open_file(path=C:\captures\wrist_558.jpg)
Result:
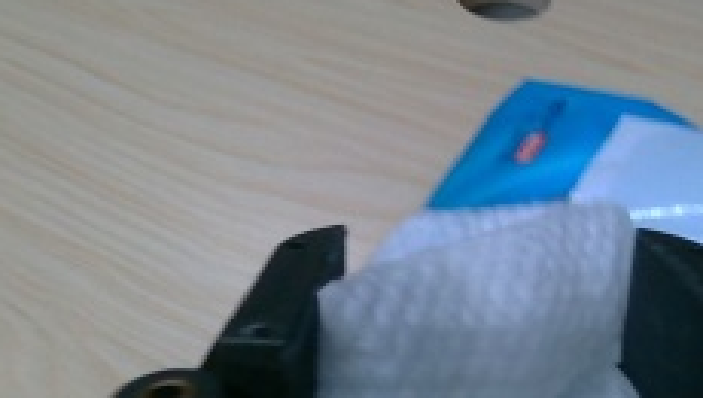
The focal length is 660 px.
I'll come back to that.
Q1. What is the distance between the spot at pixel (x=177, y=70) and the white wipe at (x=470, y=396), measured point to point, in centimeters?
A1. 27 centimetres

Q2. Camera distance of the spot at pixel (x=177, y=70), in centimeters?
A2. 32 centimetres

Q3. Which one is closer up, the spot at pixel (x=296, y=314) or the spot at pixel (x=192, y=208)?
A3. the spot at pixel (x=296, y=314)

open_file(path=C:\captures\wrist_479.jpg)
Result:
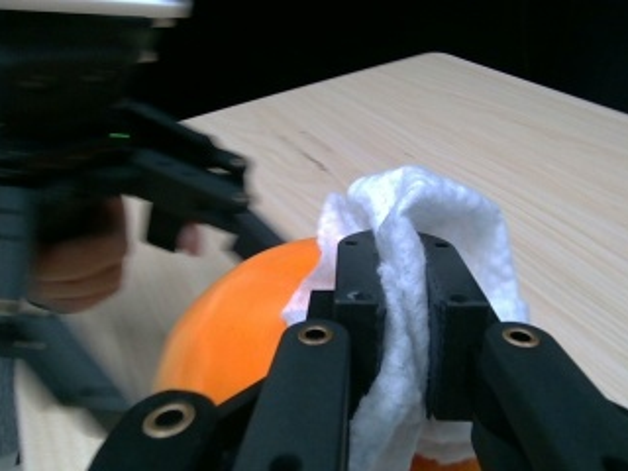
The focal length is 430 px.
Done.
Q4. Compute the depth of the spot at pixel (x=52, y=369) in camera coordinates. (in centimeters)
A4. 12 centimetres

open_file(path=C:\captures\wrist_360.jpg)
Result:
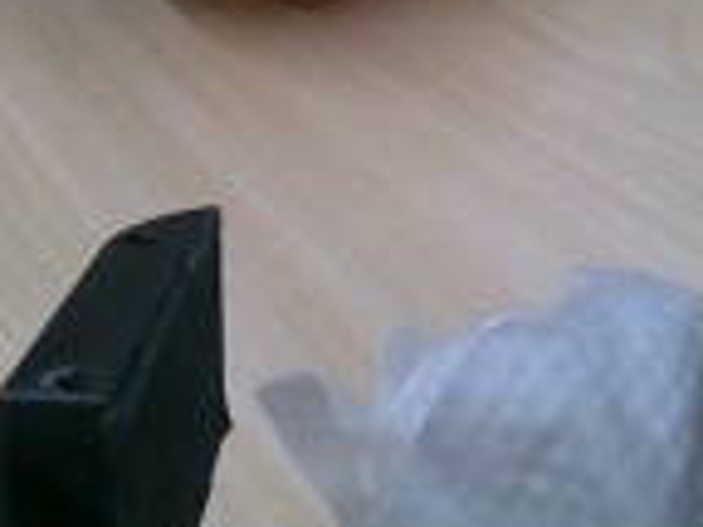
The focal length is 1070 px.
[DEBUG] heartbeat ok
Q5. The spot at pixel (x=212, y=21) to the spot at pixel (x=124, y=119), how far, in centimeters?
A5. 4 centimetres

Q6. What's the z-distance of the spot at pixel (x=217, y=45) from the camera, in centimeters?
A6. 28 centimetres

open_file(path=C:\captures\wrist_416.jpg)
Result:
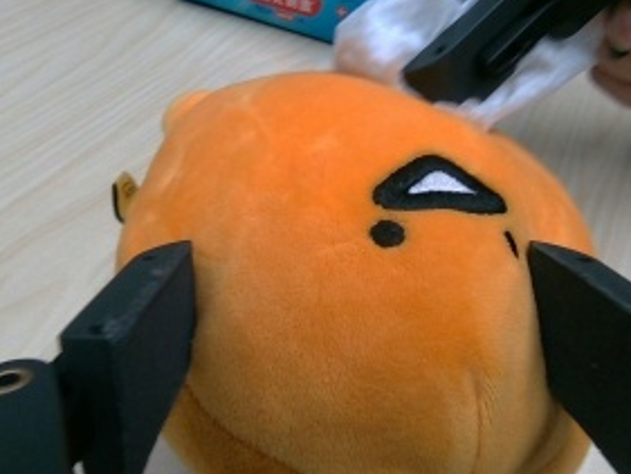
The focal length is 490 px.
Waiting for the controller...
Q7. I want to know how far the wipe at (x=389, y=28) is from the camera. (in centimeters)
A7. 13 centimetres

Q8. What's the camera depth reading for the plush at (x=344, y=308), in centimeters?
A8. 8 centimetres

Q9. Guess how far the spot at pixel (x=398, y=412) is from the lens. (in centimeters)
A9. 7 centimetres

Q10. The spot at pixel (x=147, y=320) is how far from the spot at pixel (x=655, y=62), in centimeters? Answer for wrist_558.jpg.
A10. 24 centimetres

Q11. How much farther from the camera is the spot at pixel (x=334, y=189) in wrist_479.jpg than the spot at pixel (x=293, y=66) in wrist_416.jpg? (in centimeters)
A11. 8 centimetres

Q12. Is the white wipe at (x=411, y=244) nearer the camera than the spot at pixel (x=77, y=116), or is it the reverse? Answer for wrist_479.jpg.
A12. the white wipe at (x=411, y=244)

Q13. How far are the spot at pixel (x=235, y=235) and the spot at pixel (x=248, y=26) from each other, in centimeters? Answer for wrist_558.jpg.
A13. 14 centimetres

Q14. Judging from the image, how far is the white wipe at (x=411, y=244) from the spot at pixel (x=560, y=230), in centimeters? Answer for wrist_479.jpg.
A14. 28 centimetres

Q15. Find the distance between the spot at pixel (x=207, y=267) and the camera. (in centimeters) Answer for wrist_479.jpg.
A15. 31 centimetres

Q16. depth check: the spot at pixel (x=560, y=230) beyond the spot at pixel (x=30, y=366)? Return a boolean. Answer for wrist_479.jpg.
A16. true

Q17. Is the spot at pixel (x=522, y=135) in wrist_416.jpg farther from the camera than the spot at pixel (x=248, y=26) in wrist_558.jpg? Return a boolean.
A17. false

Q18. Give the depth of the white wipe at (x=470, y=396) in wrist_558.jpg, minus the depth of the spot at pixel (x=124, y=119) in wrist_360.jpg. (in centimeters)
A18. -18 centimetres

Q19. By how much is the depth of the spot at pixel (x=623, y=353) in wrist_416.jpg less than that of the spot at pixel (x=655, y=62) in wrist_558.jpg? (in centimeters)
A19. 23 centimetres

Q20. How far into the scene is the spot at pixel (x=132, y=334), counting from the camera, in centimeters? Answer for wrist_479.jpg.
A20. 27 centimetres

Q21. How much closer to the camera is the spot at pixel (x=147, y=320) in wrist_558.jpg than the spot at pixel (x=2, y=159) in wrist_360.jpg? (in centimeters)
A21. 4 centimetres

